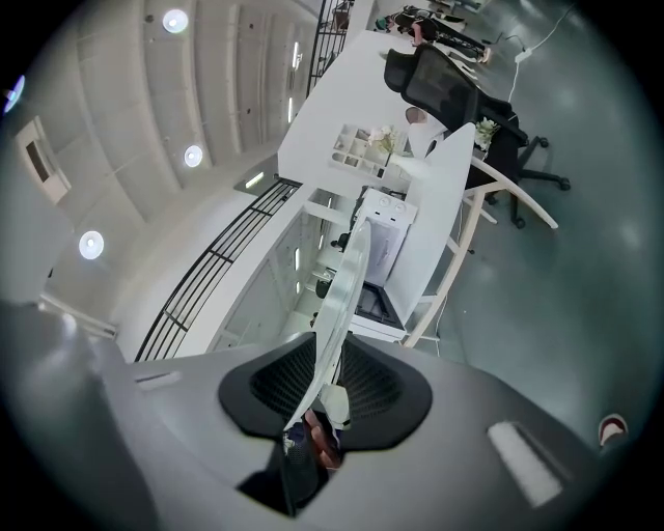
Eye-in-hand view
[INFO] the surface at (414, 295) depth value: 22.2 inches.
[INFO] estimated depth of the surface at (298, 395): 3.4 inches.
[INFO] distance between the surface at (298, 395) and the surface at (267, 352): 1.7 inches.
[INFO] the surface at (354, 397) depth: 3.4 inches.
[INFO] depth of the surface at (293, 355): 3.2 inches.
